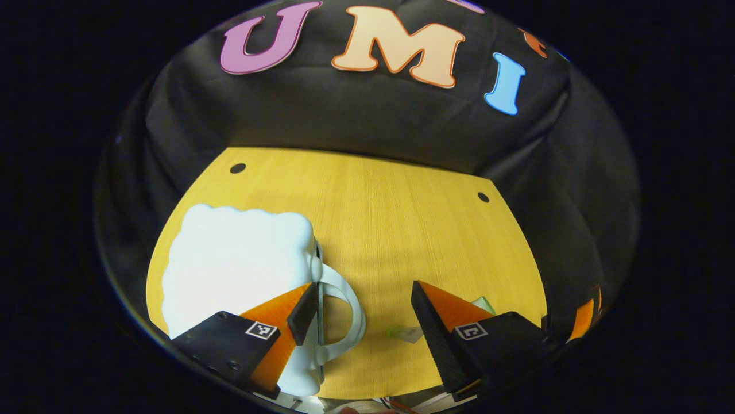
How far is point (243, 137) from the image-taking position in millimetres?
467

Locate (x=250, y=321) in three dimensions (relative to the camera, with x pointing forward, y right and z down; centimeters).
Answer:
(6.5, -6.2, 6.7)

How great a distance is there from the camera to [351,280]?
0.289m

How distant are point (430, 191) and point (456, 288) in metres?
0.309

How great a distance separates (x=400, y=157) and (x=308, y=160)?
0.294 m

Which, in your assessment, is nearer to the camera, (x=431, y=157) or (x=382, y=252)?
(x=382, y=252)

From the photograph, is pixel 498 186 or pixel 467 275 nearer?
pixel 467 275

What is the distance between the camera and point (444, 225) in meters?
0.426

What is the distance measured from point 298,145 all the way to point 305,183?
7.68 inches

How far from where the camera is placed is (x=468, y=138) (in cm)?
51.9

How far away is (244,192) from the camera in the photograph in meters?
0.363

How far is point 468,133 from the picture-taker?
0.503 meters

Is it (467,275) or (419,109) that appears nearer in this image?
(467,275)

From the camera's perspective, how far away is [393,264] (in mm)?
328

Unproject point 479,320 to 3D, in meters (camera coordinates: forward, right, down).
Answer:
(0.071, 0.063, 0.070)

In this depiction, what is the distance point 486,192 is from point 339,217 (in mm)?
559

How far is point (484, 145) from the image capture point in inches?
21.06

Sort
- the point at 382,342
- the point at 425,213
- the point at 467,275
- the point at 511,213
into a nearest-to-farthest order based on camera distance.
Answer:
the point at 382,342 < the point at 467,275 < the point at 425,213 < the point at 511,213

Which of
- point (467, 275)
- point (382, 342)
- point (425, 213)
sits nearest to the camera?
point (382, 342)

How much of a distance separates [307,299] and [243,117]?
619 mm

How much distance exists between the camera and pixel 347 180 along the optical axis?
0.462m

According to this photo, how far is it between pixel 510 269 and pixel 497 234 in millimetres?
128

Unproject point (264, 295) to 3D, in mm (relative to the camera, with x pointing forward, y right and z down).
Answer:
(134, -97, 90)
